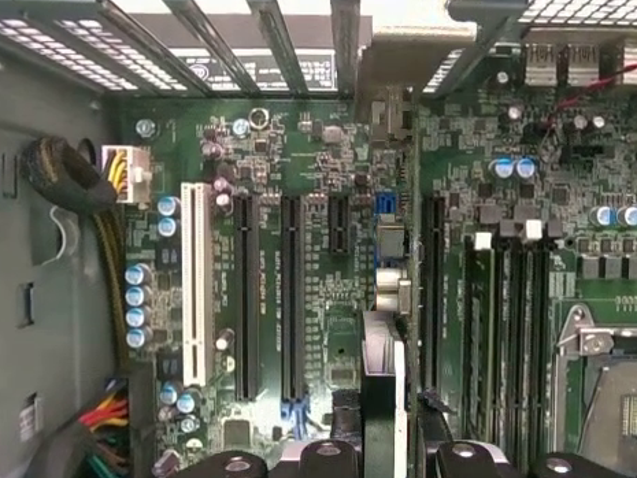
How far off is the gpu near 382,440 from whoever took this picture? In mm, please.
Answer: 126 millimeters
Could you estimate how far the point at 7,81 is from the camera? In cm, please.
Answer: 17.5 centimeters
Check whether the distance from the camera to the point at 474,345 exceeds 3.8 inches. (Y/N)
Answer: Y
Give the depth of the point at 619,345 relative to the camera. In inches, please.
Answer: 9.2 inches
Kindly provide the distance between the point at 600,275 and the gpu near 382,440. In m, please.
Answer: 0.156 meters
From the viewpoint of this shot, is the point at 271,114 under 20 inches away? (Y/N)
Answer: Y
